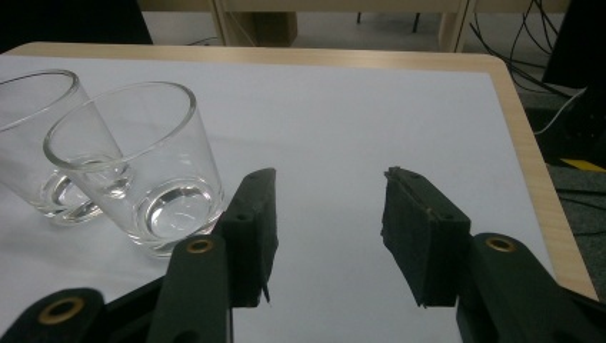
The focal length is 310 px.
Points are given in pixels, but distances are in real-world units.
line length the point at x=293, y=25 to the point at x=36, y=23:
135cm.
front-most of the point at x=353, y=26, the point at x=36, y=23:
The point at x=36, y=23.
farther object (the point at x=212, y=166 | the point at x=163, y=16):
The point at x=163, y=16.
estimated 3D distance, the point at x=303, y=69 to the point at x=63, y=15:
142cm.
d(the point at x=163, y=16, the point at x=212, y=166):
308cm.
camera depth of the point at x=63, y=15:
125cm.
farther of the point at x=293, y=25 and the point at x=303, y=69:
The point at x=293, y=25.
